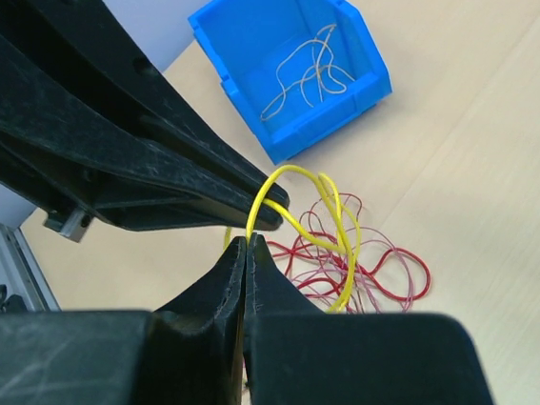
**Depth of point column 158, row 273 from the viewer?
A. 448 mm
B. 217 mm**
A.

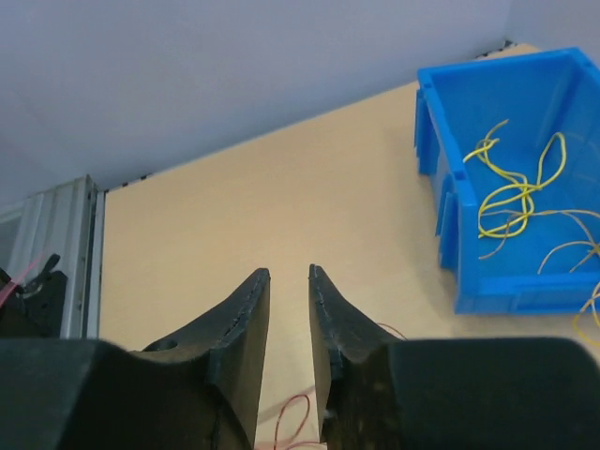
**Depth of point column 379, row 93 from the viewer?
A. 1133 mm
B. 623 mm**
B.

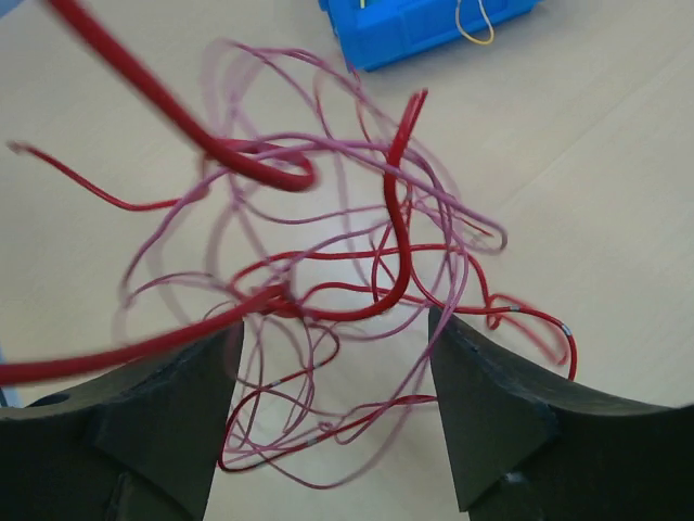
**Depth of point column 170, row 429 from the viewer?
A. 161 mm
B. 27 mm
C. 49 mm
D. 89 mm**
D.

